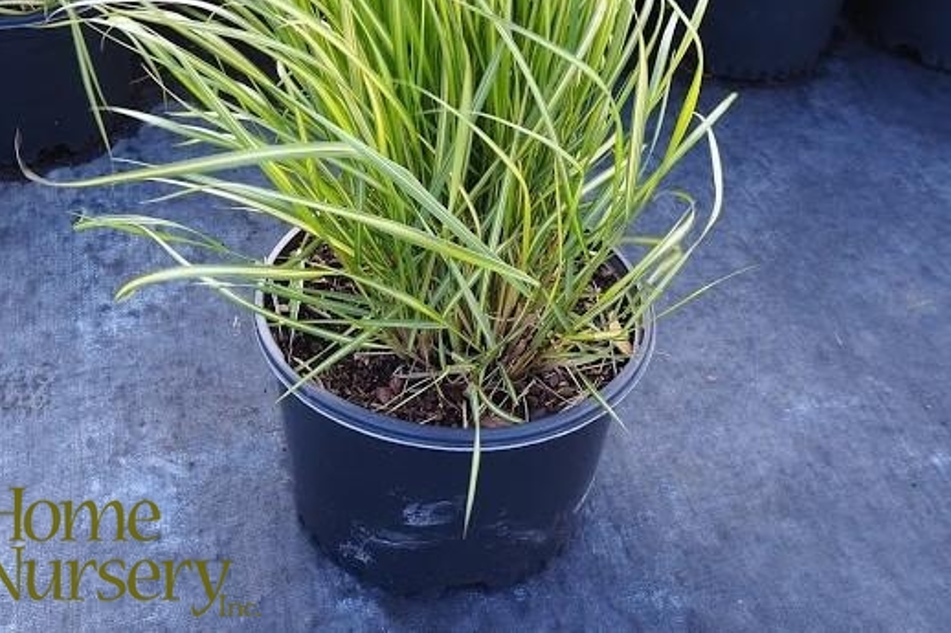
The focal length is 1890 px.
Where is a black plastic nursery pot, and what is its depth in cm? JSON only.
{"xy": [428, 481], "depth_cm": 134.4}
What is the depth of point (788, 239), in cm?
181.8
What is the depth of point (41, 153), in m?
1.848
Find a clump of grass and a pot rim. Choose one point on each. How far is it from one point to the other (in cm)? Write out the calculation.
Clump of grass: pixel (434, 79), depth ≈ 131.7 cm
Pot rim: pixel (452, 433), depth ≈ 131.0 cm
Offset across the image ≈ 24.6 cm
Depth offset = 131.7 − 131.0 = 0.7 cm
Straight-line distance = √(offset across the image² + depth offset²) = √(24.6² + 0.7²) = 24.6 cm
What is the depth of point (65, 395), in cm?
160.6
